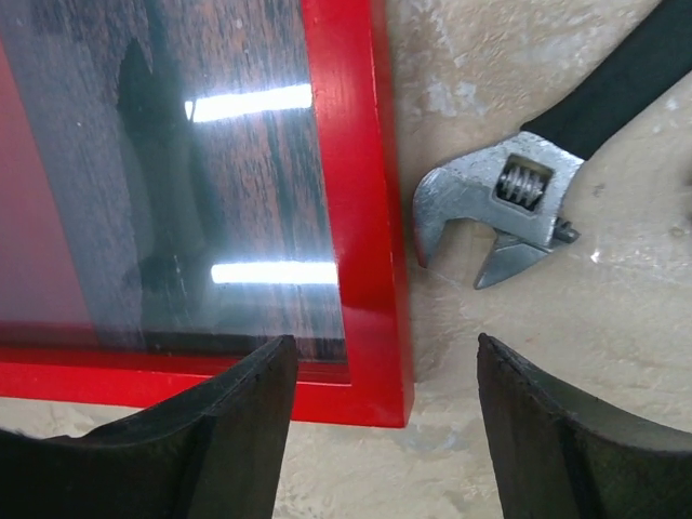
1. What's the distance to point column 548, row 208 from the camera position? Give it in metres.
About 0.15 metres from the camera.
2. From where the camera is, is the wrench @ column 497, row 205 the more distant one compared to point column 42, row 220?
no
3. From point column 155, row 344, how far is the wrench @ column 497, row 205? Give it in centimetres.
approx 17 centimetres
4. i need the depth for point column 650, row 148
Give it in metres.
Approximately 0.14 metres.
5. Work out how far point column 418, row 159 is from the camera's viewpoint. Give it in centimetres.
It's roughly 17 centimetres from the lens.
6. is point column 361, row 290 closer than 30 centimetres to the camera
yes
